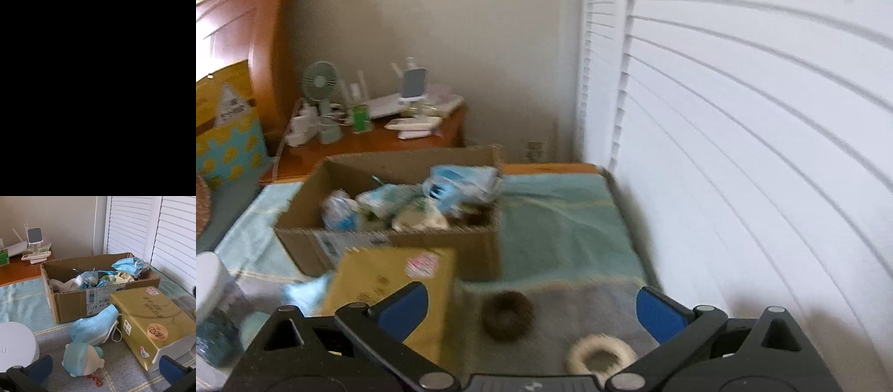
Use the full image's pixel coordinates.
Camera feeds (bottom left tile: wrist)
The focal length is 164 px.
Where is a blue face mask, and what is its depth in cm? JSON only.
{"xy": [94, 325], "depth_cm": 24.3}
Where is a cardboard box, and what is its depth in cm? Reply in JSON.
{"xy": [73, 304], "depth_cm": 27.2}
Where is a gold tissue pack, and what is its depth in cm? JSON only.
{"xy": [152, 324], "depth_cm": 21.9}
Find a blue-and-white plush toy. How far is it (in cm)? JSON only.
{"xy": [81, 360], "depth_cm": 19.8}
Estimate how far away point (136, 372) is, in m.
0.228
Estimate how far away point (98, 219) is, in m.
0.853
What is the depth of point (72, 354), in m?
0.200
